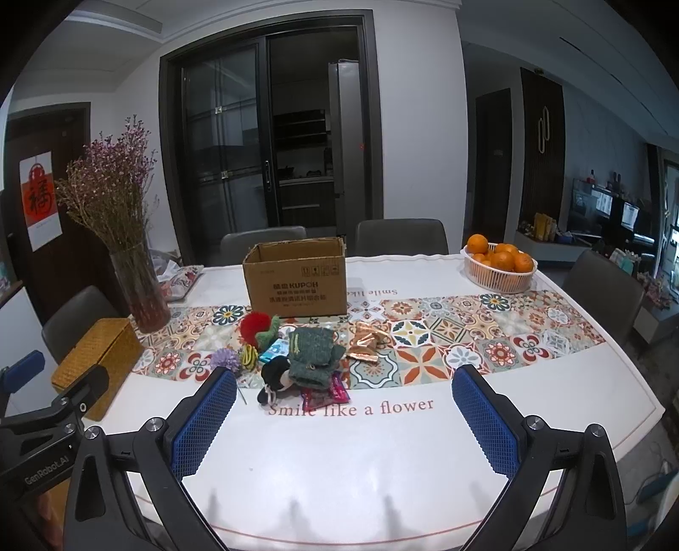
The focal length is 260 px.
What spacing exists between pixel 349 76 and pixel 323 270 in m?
1.678

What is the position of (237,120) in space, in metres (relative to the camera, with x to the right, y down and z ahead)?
(-0.731, -1.179, 1.406)

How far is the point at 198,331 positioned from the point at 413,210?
148.8 centimetres

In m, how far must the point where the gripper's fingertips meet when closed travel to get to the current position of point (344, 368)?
0.364

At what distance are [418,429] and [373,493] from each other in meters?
0.125

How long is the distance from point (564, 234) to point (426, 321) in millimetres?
2812

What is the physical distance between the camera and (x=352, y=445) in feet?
1.103

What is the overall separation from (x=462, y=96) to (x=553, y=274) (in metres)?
2.075

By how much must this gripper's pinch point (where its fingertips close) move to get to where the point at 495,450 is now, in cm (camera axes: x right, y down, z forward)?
(5.3, 2.0, -6.0)

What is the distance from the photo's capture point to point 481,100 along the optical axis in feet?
7.823

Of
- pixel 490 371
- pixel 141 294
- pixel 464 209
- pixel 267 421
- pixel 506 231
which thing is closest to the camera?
pixel 267 421

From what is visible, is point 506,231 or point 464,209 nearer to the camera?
point 464,209

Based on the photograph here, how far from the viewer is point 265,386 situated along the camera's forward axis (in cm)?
40.6

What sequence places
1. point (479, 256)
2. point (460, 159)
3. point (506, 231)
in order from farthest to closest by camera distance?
point (506, 231)
point (460, 159)
point (479, 256)

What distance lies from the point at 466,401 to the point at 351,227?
75.69 inches

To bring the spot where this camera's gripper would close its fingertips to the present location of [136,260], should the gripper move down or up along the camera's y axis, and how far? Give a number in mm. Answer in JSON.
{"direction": "up", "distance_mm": 117}

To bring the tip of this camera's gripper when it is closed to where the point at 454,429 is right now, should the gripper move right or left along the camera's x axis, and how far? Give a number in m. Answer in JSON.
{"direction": "right", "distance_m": 0.171}

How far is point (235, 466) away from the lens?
298 mm

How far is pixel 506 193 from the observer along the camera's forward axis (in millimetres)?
2502

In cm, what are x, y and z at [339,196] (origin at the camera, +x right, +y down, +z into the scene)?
(-2.7, -70.6, 183.5)

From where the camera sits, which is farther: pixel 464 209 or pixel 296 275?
pixel 464 209

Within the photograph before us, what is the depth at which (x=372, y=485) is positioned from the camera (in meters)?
0.276

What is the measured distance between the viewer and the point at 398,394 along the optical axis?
413 mm

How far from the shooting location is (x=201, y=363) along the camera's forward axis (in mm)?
491

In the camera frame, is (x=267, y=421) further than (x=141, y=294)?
No

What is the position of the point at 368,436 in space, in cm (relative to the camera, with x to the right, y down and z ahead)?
(3.8, 21.6, 34.8)

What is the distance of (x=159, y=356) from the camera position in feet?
1.646
